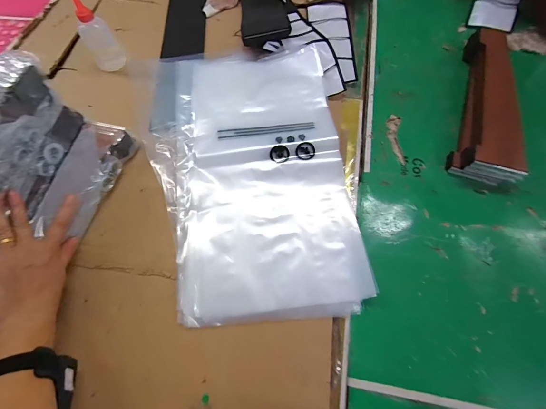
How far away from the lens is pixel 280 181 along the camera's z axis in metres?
0.473

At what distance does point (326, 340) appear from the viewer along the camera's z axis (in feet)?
1.276

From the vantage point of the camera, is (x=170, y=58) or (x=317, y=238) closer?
(x=317, y=238)

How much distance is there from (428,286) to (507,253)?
0.128 m

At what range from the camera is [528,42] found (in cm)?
58.0

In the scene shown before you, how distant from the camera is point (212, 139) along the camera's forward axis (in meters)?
0.503

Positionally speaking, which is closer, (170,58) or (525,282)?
(525,282)

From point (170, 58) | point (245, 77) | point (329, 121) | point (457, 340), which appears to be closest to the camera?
point (457, 340)

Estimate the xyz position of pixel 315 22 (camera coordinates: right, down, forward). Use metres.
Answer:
(0.094, -0.405, 0.619)

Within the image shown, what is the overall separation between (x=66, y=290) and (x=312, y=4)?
2.499 ft

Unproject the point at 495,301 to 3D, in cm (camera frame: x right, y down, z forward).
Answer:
(31.6, 13.8, 39.5)

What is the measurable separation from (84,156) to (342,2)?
0.642m

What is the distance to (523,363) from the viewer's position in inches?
14.22

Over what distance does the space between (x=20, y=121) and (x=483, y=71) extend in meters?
0.758

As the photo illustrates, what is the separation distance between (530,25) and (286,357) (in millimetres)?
810

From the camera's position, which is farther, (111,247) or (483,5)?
(483,5)

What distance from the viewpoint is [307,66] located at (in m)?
0.559

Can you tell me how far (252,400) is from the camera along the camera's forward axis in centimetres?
36.4

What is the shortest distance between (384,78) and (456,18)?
0.263 m

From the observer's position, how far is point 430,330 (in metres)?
0.389

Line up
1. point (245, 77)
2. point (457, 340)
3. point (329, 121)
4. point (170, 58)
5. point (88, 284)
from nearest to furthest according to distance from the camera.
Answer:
point (457, 340) < point (88, 284) < point (329, 121) < point (245, 77) < point (170, 58)

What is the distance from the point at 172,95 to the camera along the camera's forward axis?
0.559 meters

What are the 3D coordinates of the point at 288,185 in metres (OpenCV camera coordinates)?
(0.027, -0.032, 0.473)
